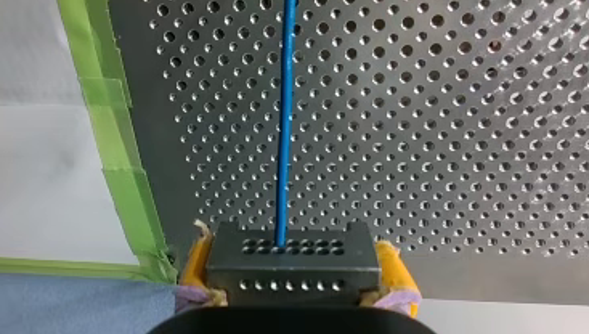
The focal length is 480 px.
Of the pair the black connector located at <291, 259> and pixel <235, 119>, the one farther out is pixel <235, 119>.
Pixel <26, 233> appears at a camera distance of 53.6 cm.
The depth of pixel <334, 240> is 12.2 cm.
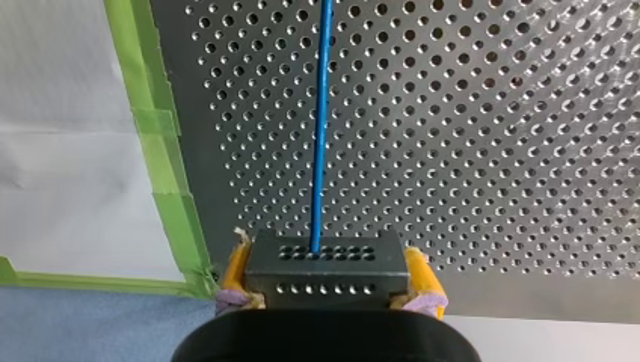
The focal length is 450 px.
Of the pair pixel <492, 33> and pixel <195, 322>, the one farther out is pixel <195, 322>.
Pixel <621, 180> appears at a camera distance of 38.0 cm.
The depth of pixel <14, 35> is 41.0 cm.
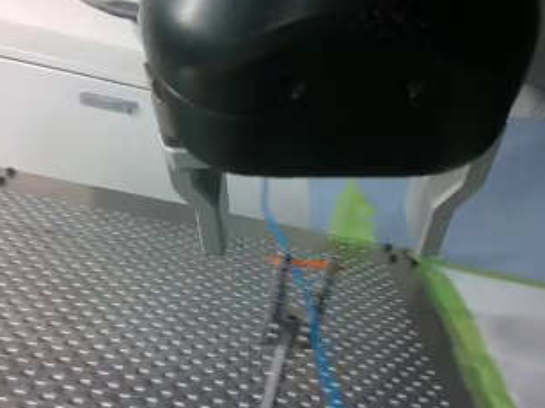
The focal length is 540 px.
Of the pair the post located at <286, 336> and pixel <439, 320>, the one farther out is pixel <439, 320>.
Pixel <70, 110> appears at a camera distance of 111.3 cm.
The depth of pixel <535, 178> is 101.4 cm.
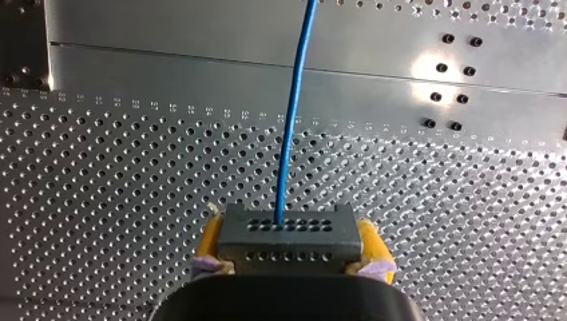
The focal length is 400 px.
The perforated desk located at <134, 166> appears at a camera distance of 46.5 cm.
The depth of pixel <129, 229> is 49.3 cm.
